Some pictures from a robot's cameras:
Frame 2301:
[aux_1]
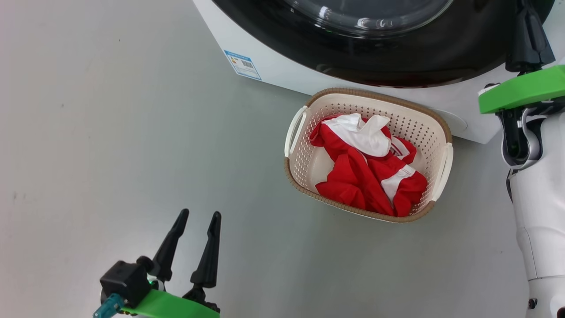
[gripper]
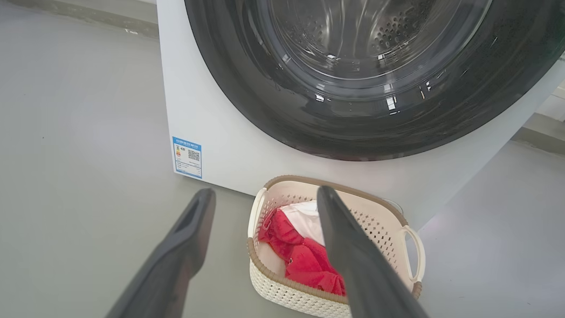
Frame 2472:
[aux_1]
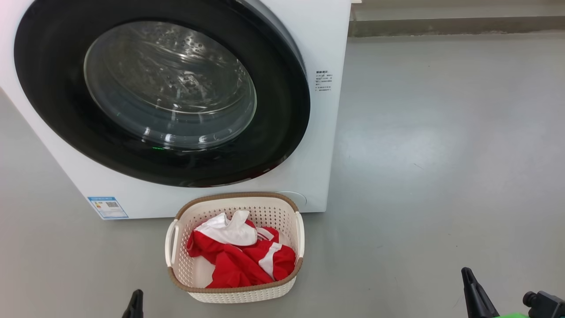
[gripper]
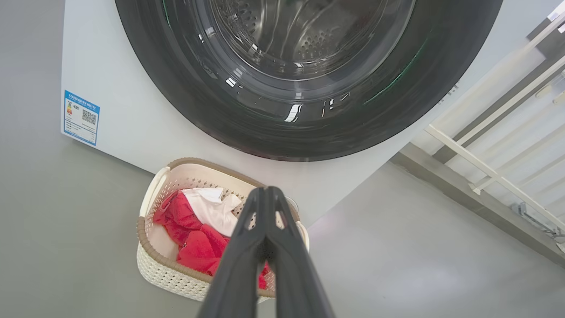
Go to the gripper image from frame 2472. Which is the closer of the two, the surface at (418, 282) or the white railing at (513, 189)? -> the surface at (418, 282)
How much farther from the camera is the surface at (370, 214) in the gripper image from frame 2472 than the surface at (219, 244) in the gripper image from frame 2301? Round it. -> 44 centimetres
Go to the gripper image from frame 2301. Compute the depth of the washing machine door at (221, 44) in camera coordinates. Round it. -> 37 centimetres
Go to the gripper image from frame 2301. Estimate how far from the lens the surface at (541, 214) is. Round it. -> 85 centimetres
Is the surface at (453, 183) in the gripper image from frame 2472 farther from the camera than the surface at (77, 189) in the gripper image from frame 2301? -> yes
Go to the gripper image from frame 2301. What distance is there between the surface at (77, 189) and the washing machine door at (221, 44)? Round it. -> 50 centimetres
